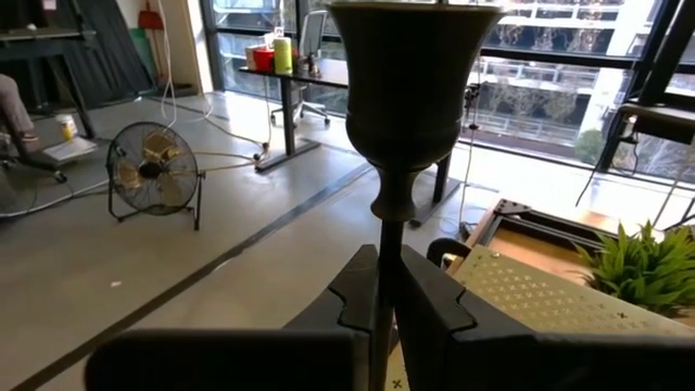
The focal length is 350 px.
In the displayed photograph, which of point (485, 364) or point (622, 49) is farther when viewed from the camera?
point (622, 49)

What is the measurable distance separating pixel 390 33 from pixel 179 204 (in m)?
2.37

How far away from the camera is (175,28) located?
457.5cm

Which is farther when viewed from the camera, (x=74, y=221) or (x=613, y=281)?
(x=74, y=221)

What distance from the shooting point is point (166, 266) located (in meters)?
1.87

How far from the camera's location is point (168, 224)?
2219 mm

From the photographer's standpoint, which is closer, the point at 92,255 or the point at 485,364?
the point at 485,364

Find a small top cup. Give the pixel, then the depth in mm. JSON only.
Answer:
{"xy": [414, 77], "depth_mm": 73}

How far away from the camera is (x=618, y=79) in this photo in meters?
2.75

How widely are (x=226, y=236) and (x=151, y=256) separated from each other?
411 mm

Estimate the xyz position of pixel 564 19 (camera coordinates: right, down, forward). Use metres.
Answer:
(1.687, -1.425, 2.748)

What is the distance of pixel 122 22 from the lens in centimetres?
424.6

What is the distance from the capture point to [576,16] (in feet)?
8.87

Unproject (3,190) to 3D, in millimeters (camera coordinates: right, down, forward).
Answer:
(-2241, -56, 2250)

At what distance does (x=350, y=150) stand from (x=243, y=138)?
3.570 feet

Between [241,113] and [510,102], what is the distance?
117.53 inches

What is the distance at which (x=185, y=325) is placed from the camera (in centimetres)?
153.4

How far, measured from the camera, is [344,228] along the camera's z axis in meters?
2.25
